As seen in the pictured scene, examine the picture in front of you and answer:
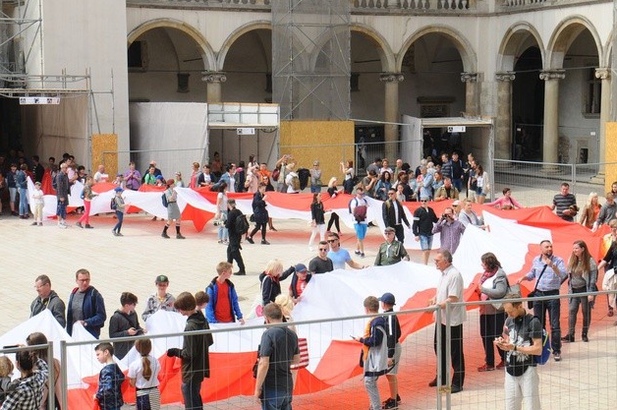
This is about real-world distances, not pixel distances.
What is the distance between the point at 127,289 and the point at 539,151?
25.7 m

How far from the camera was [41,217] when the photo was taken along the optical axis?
24988 millimetres

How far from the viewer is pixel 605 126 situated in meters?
27.9

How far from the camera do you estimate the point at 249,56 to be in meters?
38.7

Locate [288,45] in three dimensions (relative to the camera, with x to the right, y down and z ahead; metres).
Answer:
(-0.59, -4.63, 32.57)

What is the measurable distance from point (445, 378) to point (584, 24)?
23.5 metres

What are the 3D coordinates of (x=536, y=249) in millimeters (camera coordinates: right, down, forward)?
(3396, 657, 16676)

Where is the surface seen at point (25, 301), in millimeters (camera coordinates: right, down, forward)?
(-4345, 1476, 17157)

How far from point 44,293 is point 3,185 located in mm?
15785

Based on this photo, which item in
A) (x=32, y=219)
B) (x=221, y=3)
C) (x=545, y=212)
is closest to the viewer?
(x=545, y=212)

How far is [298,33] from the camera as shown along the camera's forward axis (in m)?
32.5

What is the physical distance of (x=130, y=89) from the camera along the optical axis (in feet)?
121

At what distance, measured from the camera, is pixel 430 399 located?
11.5 meters

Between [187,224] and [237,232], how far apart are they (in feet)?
22.8

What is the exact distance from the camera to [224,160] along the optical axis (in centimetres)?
3367

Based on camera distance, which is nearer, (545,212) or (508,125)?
(545,212)

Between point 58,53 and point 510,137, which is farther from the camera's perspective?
point 510,137

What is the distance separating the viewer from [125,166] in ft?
98.8

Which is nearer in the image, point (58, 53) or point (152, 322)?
point (152, 322)

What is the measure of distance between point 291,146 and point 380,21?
5.36 metres

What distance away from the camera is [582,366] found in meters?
12.2

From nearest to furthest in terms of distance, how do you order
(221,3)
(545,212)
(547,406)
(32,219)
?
(547,406)
(545,212)
(32,219)
(221,3)

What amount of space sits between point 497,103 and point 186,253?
662 inches
